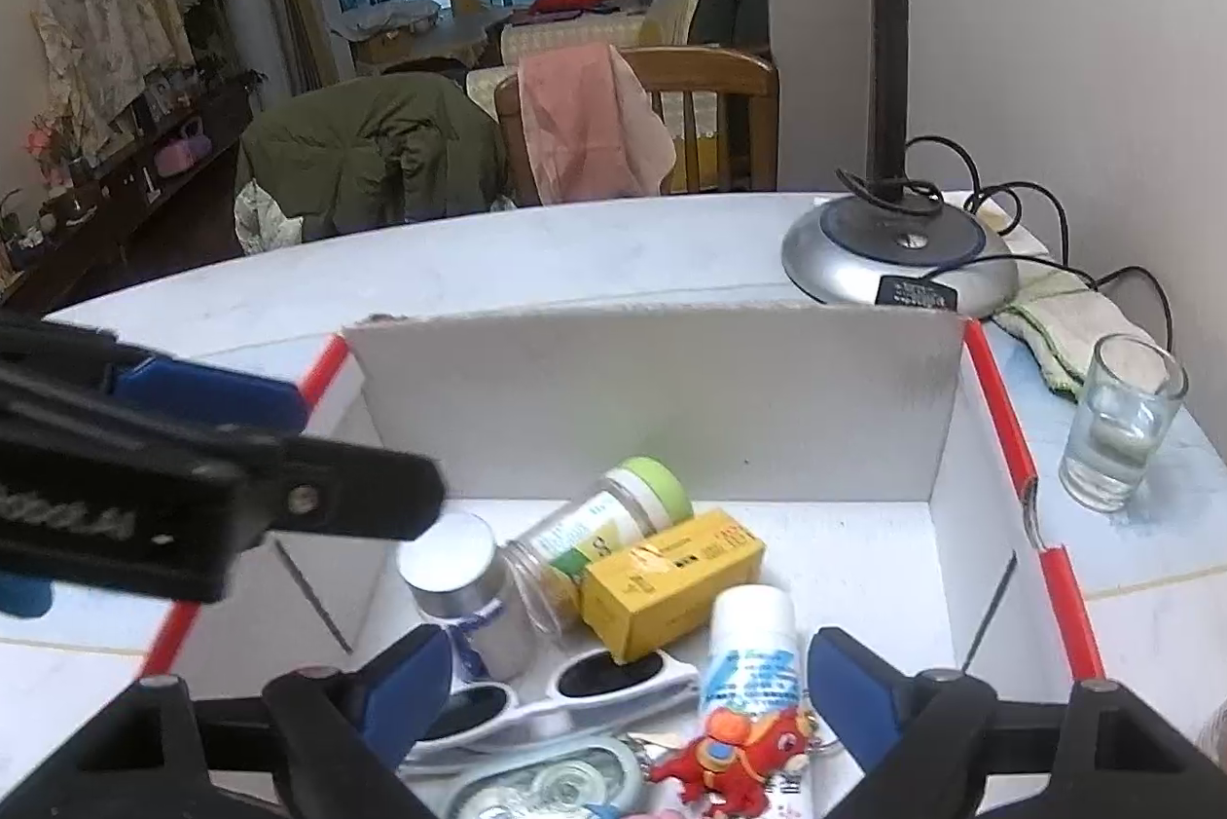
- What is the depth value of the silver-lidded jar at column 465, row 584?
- 251mm.
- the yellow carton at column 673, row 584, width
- 41mm.
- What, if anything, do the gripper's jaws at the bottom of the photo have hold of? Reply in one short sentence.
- The jaws are open and don't appear to be holding anything.
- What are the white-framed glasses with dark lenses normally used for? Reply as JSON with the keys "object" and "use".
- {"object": "sunglasses", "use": "shielding the eyes from bright sunlight"}
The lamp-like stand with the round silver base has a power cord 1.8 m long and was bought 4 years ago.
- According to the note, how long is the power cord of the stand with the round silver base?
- 1.8 m
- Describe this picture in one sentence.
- A robot gripper is positioned over an open white box of small household items on a pale table, with chairs and a cluttered room behind it.
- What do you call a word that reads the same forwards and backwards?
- A palindrome
